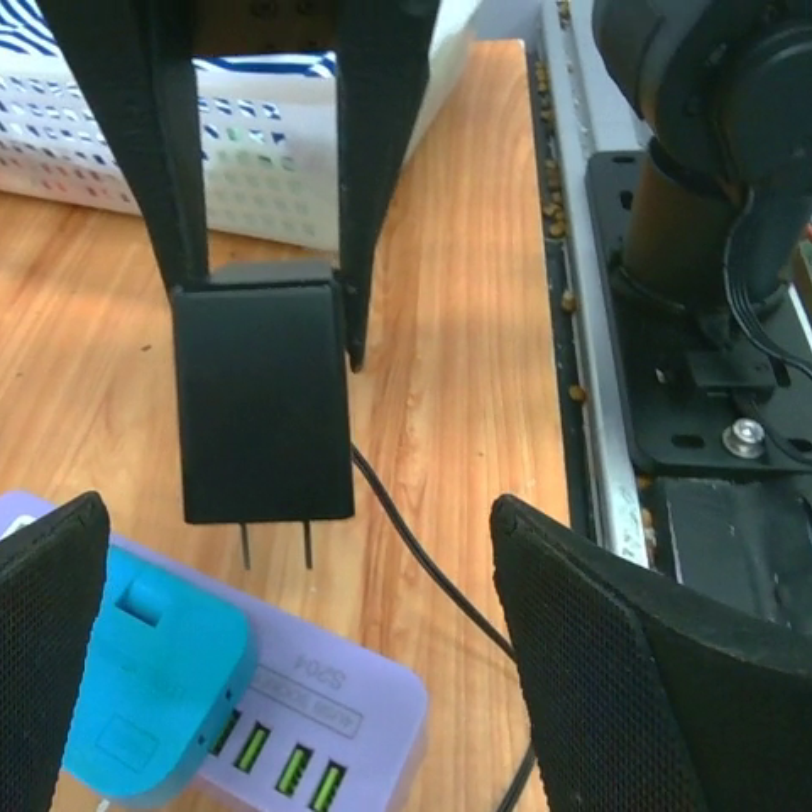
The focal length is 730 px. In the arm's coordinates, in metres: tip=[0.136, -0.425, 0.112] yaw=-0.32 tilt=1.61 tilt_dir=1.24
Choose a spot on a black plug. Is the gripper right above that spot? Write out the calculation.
Black plug: pixel (259, 345)
Spot straight below the gripper: (297, 504)
Error right in the image ≈ -0.001 m
Error up in the image ≈ 0.007 m
Image right, in the arm's axes = (cos(yaw), sin(yaw)) = (cos(-0.32), sin(-0.32)) = (0.949, -0.315)
Image up, in the arm's axes = (-sin(yaw), cos(yaw)) = (0.315, 0.949)
Move = error right · image right + error up · image up = -0.001 · (0.949, -0.315) + 0.007 · (0.315, 0.949) = (0.001, 0.007) m
Target = tip + move = (0.136, -0.425) + (0.001, 0.007) = (0.137, -0.418) m
Length of the move = √(0.001² + 0.007²) = 0.007 m
Lined up (within 0.02 m)? 0.007 < 0.02, so yes
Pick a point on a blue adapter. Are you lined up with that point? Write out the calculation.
Blue adapter: pixel (170, 667)
Spot straight below the gripper: (297, 504)
Error right in the image ≈ -0.040 m
Error up in the image ≈ -0.010 m
Image right, in the arm's axes = (cos(yaw), sin(yaw)) = (cos(-0.32), sin(-0.32)) = (0.949, -0.315)
Image up, in the arm's axes = (-sin(yaw), cos(yaw)) = (0.315, 0.949)
Move = error right · image right + error up · image up = -0.040 · (0.949, -0.315) + (-0.010) · (0.315, 0.949) = (-0.041, 0.003) m
Target = tip + move = (0.136, -0.425) + (-0.041, 0.003) = (0.095, -0.422) m
Length of the move = √((-0.041)² + 0.003²) = 0.041 m
Lined up (within 0.02 m)? 0.041 ≥ 0.02, so no
